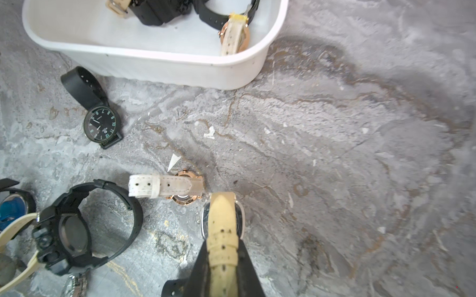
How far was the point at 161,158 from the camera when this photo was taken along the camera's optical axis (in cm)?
19.5

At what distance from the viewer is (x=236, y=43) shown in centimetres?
16.7

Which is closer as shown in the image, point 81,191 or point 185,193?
point 185,193

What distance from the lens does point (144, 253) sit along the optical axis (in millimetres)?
175

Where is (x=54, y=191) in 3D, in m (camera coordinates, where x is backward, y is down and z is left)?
(-0.191, 0.047, 0.215)

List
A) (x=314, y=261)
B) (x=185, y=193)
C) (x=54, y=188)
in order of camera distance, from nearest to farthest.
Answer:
1. (x=185, y=193)
2. (x=314, y=261)
3. (x=54, y=188)

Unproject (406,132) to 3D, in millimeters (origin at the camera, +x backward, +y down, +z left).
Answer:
(-192, -15, -166)

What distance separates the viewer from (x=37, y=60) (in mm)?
230

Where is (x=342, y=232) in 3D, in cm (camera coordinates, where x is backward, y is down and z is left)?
(-17.5, 7.3, -9.7)

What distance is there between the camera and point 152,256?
0.174 metres

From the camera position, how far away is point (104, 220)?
18.3cm

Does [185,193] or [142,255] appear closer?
[185,193]

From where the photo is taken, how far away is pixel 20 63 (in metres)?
0.230

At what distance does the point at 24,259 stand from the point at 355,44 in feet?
1.412

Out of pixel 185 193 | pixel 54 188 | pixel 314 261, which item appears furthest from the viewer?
pixel 54 188

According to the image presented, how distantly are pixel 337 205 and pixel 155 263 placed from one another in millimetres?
188

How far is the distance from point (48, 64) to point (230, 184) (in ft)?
0.974

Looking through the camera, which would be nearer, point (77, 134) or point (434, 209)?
point (434, 209)

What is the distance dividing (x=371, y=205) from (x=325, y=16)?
203 millimetres

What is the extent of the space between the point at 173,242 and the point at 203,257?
11.8 cm

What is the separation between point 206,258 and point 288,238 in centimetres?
11.9

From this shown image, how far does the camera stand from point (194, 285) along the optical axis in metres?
0.064

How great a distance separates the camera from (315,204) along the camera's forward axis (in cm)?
18.1
